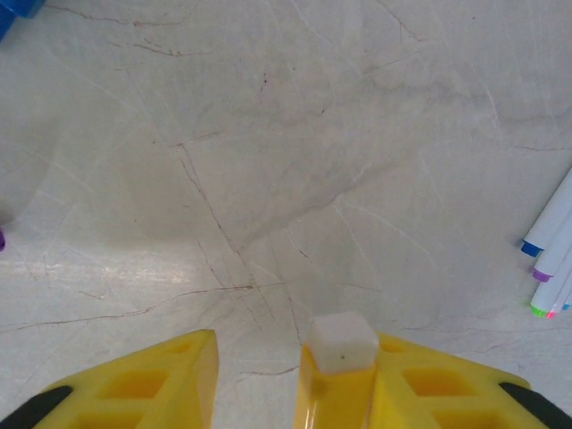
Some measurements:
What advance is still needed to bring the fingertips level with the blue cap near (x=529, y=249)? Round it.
Estimated 8 cm.
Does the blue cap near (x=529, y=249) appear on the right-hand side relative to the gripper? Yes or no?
Yes
